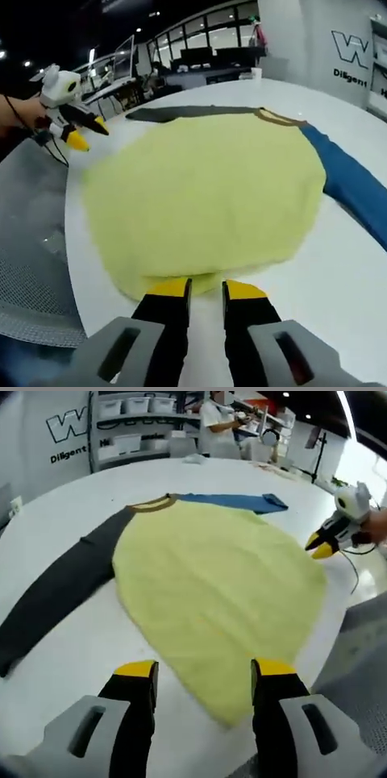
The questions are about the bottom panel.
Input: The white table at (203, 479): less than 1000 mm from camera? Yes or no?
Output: yes
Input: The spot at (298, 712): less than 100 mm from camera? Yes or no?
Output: yes
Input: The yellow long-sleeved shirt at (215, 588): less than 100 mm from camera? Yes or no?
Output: no
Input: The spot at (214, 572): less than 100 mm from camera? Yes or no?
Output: no
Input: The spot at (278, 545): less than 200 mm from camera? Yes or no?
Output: no
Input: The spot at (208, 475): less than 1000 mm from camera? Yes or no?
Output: yes
